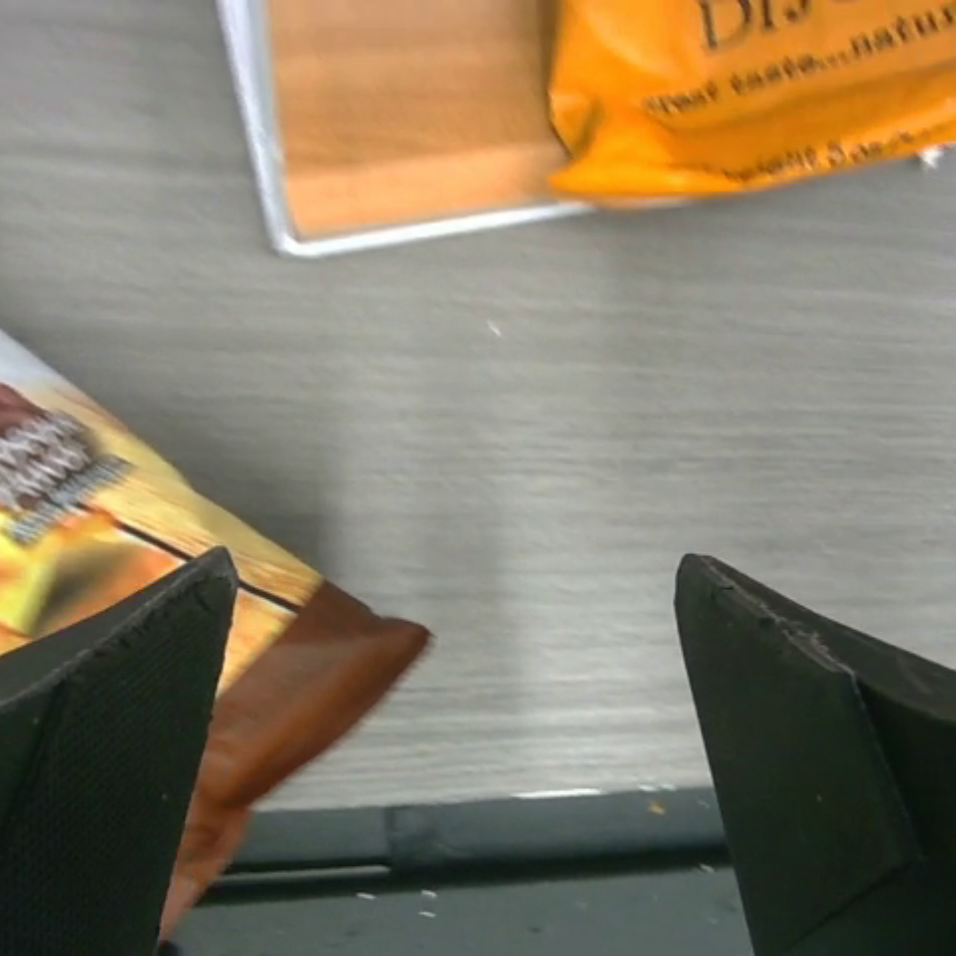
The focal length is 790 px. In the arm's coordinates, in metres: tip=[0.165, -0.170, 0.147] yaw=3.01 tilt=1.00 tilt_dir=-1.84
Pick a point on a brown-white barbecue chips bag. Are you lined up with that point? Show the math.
Brown-white barbecue chips bag: at (6, 508)
Going straight down, the gripper lands at: (387, 574)
Gap right in the image ~ -0.100 m
Gap up in the image ~ 0.016 m
Image right, in the arm's axes = (cos(yaw), sin(yaw)) = (cos(3.01), sin(3.01)) = (-0.991, 0.131)
Image up, in the arm's axes = (-sin(yaw), cos(yaw)) = (-0.131, -0.991)
Move = gap right * image right + gap up * image up = -0.100 * (-0.991, 0.131) + 0.016 * (-0.131, -0.991) = (0.097, -0.029) m
Target = tip + move = (0.165, -0.170) + (0.097, -0.029) = (0.262, -0.199) m
Distance to move = sqrt(0.097**2 + (-0.029)**2) = 0.101 m
Lined up (within 0.02 m)? 0.101 >= 0.02, so no
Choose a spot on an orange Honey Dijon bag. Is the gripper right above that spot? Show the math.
Orange Honey Dijon bag: at (680, 98)
Going straight down, the gripper lands at: (387, 574)
Gap right in the image ~ 0.097 m
Gap up in the image ~ 0.167 m
Image right, in the arm's axes = (cos(yaw), sin(yaw)) = (cos(3.01), sin(3.01)) = (-0.991, 0.131)
Image up, in the arm's axes = (-sin(yaw), cos(yaw)) = (-0.131, -0.991)
Move = gap right * image right + gap up * image up = 0.097 * (-0.991, 0.131) + 0.167 * (-0.131, -0.991) = (-0.118, -0.153) m
Target = tip + move = (0.165, -0.170) + (-0.118, -0.153) = (0.047, -0.323) m
Distance to move = sqrt((-0.118)**2 + (-0.153)**2) = 0.193 m
Lined up (within 0.02 m)? 0.193 >= 0.02, so no
